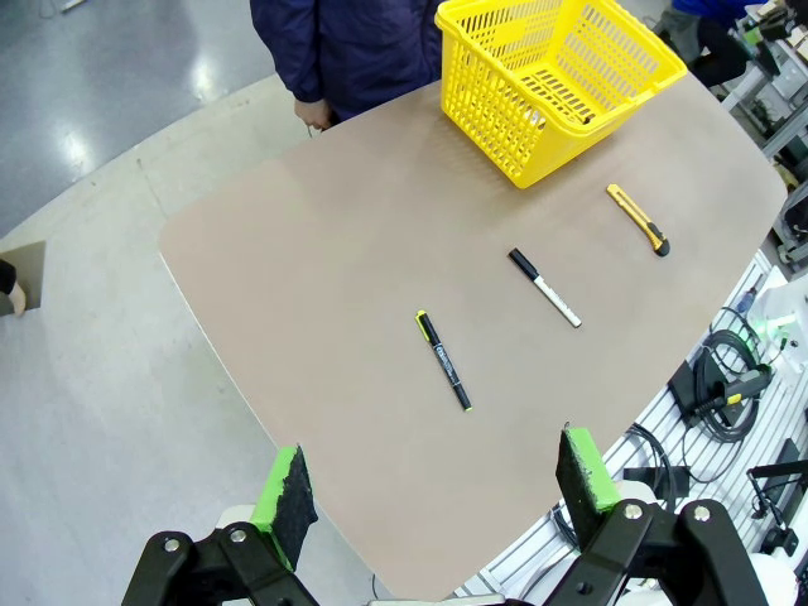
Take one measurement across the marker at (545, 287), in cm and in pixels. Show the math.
True span ≈ 13.9 cm
Edge pixels: (511, 250), (580, 326)
Apparent span = √((580 - 511)² + (326 - 250)²) = 103 px
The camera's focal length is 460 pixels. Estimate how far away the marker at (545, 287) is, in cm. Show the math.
Depth = focal length · true span / apparent span = 460 · 13.9 / 103 = 62.1 cm
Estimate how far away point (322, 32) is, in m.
0.693
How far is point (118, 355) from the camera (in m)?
1.311
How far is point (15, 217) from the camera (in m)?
1.395
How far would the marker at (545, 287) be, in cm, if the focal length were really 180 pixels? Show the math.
Depth = focal length · true span / apparent span = 180 · 13.9 / 103 = 24.3 cm
